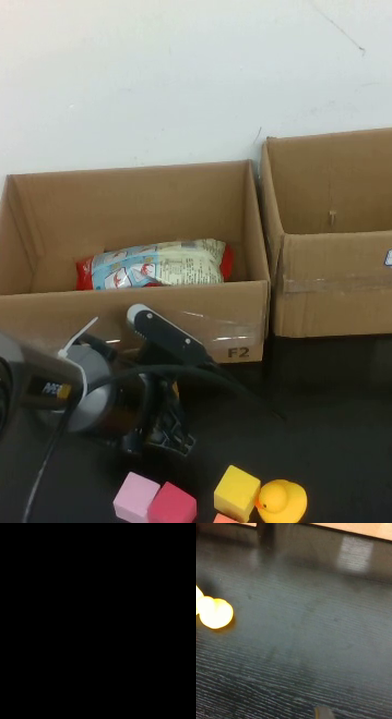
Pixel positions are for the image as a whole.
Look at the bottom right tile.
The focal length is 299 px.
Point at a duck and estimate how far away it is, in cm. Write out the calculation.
Position in the image: (214, 612)
Edges: (197, 610), (232, 616)
Size in the image = sqrt((232 - 197)^2 + (616 - 610)^2) = 36 px
Physical size ≈ 5.1 cm
Depth = focal length * physical size / size in the image = 299 * 5.1 / 36 = 42.4 cm
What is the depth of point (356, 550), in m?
0.505
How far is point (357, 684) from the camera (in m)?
0.419
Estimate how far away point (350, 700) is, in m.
0.411
